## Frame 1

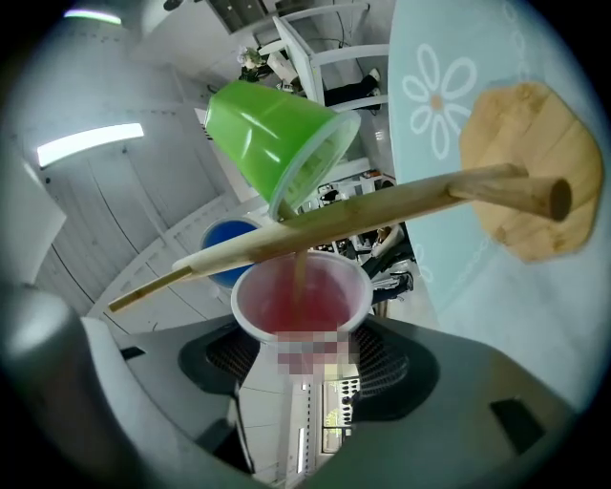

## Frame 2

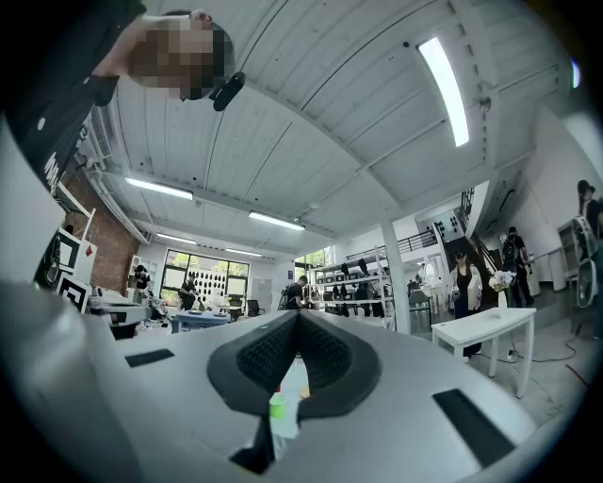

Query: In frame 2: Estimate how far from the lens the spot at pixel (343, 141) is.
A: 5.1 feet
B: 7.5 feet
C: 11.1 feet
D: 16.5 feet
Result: A: 5.1 feet
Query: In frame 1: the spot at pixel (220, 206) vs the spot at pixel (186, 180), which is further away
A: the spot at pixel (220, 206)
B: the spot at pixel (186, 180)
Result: A: the spot at pixel (220, 206)
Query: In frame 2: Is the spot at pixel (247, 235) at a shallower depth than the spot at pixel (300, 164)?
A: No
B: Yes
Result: A: No
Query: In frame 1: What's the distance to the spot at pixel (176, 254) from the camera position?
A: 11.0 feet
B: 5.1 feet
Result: B: 5.1 feet
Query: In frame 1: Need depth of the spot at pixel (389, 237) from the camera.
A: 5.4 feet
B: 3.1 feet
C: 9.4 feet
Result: B: 3.1 feet
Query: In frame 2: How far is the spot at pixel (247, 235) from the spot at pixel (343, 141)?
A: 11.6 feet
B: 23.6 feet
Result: A: 11.6 feet
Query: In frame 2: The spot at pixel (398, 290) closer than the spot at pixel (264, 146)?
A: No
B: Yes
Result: A: No
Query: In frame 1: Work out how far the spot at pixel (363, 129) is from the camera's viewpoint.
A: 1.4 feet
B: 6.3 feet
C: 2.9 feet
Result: B: 6.3 feet
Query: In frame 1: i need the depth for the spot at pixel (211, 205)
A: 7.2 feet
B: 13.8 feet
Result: A: 7.2 feet
